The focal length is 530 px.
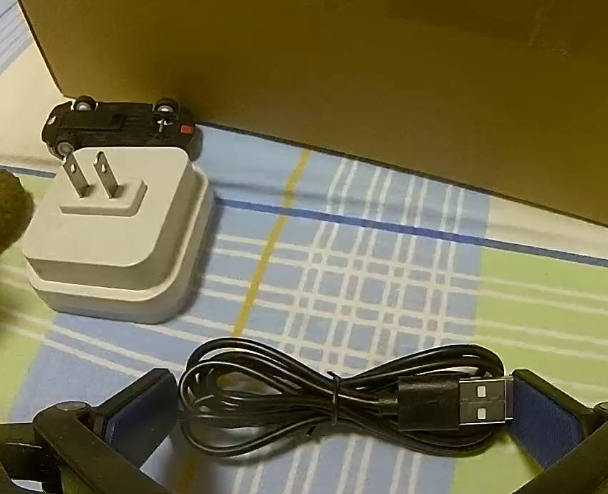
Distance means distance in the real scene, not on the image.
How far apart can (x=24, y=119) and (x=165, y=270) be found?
15.3 cm

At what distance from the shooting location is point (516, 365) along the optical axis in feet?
0.504

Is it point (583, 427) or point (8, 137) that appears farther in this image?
point (8, 137)

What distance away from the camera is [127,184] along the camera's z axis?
0.176 metres

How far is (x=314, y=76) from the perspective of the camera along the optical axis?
0.180 m

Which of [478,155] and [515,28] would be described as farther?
[478,155]

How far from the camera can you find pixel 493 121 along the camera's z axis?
0.536 feet

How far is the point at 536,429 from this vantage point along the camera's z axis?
0.104 m

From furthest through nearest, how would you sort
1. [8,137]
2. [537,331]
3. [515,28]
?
[8,137] → [537,331] → [515,28]

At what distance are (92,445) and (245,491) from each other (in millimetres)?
73

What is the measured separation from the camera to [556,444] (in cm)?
9.5

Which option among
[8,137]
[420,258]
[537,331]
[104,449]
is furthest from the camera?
[8,137]

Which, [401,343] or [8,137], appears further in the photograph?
[8,137]

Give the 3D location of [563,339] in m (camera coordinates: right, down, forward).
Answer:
(0.083, 0.030, 0.156)

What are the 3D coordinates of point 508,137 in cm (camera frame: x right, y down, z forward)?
(6.7, -3.7, 16.6)

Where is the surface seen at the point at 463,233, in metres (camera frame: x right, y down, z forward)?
(0.056, -0.005, 0.184)

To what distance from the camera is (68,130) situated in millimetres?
204

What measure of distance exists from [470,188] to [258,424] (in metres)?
0.119

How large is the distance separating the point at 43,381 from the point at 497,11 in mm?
184

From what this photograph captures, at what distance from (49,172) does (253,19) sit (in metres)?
0.121

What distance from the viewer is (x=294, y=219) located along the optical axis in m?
0.195

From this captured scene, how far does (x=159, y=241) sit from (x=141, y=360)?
3.9cm

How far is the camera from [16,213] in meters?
0.203
